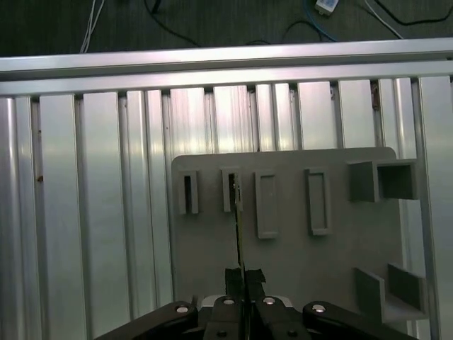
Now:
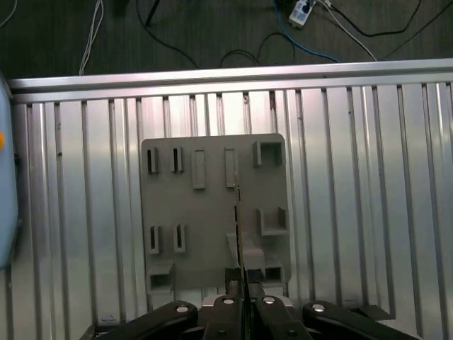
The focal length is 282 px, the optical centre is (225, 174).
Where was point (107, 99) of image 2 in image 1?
[115, 92]
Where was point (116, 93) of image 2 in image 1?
[130, 82]
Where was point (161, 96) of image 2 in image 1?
[202, 87]
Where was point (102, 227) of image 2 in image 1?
[110, 297]
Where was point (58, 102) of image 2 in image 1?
[37, 96]
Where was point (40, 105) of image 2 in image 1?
[8, 100]
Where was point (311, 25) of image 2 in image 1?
[340, 12]
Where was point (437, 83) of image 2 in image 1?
out of view
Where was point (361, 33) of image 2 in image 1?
[397, 21]
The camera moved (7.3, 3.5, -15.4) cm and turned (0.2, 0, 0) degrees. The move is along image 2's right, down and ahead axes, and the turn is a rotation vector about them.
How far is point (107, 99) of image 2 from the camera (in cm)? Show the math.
In image 1: (115, 92)
Lens distortion: small
Without the rotation = (115, 92) rotated by (-0.2, 0, 0) degrees = (115, 93)
Parallax in x = 115 - 107 = 8 px, too small to triangulate
Estimated depth: about 41.3 cm
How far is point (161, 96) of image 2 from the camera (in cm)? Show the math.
In image 1: (202, 87)
Lens distortion: small
Without the rotation = (202, 87) rotated by (-0.2, 0, 0) degrees = (202, 88)
Parallax in x = 202 - 161 = 41 px
Pixels from centre = 202 - 225 = -23 px
Depth = (focal length * move right - pixels from centre * move ahead) / parallax = (282 * 7.3 - (-23) * (-15.4)) / 41 = (2058.6 - 354.2) / 41 = 1704.4 / 41 = 41.6 cm
